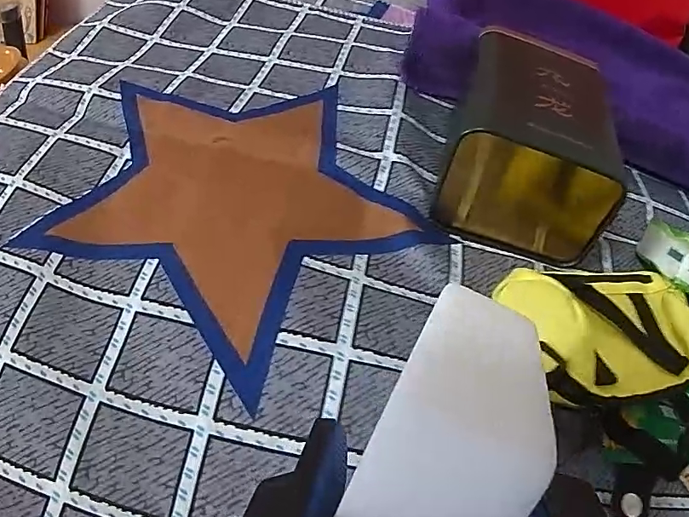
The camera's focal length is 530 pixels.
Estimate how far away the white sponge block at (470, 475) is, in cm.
8.7
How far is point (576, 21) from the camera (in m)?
0.441
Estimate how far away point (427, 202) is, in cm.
26.0
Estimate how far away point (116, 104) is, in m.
0.238
